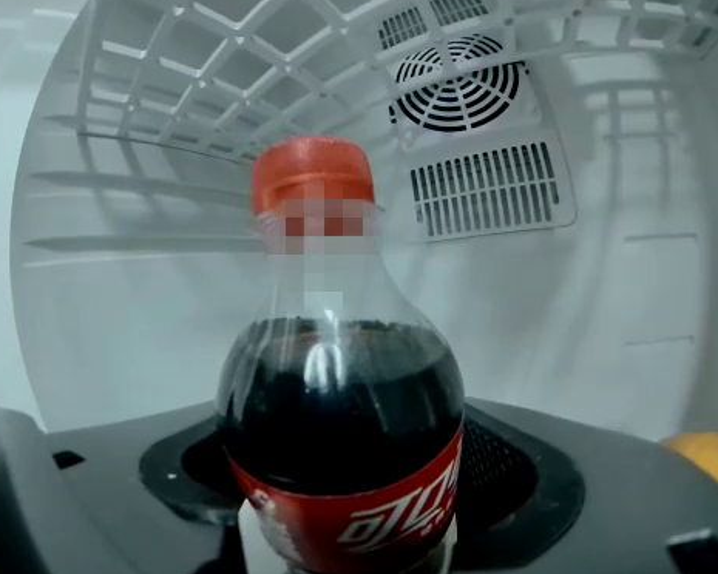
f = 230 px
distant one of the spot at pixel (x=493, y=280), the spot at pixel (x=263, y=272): The spot at pixel (x=263, y=272)
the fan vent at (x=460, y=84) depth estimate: 10.7 centimetres
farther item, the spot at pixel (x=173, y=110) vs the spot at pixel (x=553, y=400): The spot at pixel (x=553, y=400)
